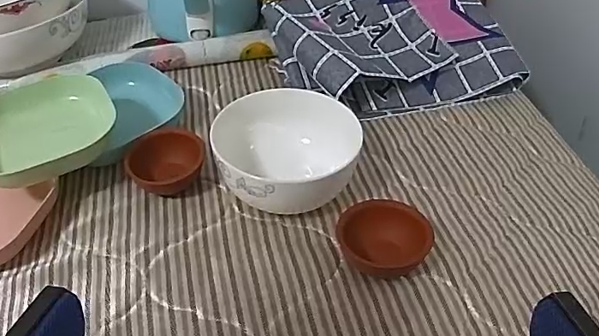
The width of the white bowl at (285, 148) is 4.6 inches.
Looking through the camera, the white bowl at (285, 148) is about 18.2 inches away.
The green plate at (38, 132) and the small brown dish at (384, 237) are 13.1 inches apart.
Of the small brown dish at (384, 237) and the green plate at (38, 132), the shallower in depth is the small brown dish.
